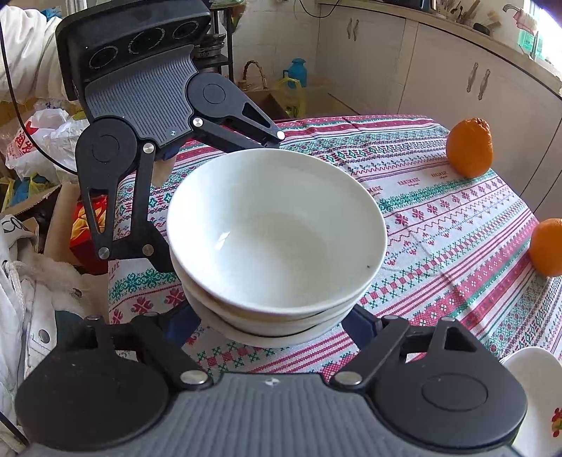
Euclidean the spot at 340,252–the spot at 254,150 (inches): 2.9
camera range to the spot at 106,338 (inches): 2.9
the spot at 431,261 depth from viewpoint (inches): 8.7
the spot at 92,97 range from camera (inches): 4.6
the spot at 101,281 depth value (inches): 13.5
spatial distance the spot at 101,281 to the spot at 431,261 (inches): 17.3
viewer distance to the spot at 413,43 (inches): 32.1
